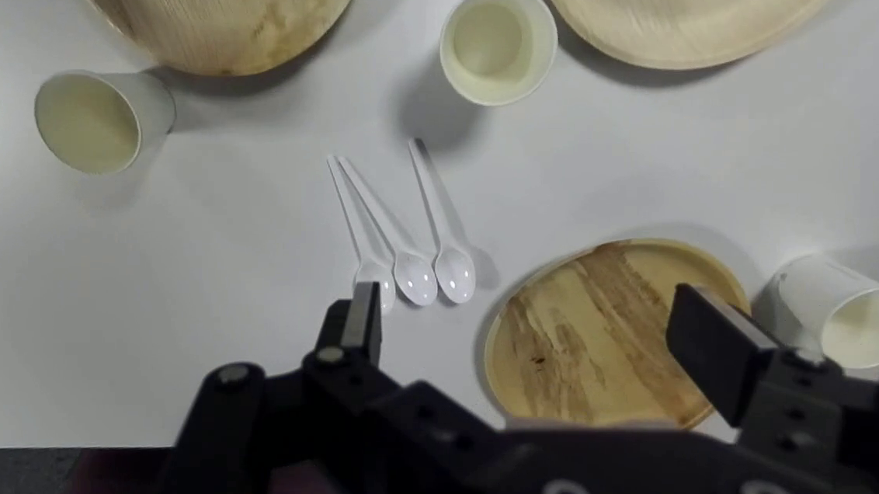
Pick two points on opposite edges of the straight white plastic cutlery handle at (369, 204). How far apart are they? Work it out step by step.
Real size ≈ 9.8 cm
Edges: (339, 162), (402, 249)
Size in the image = √((402 − 339)² + (249 − 162)²) = 107 px
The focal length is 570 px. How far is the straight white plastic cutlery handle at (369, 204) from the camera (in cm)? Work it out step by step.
Distance from the camera = focal length × real size / size in the image = 570 × 9.8 / 107 = 52.2 cm
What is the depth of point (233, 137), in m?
0.49
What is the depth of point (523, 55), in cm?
43.9
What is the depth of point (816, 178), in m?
0.50
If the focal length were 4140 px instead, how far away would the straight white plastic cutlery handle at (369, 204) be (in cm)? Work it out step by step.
Distance from the camera = focal length × real size / size in the image = 4140 × 9.8 / 107 = 379.2 cm
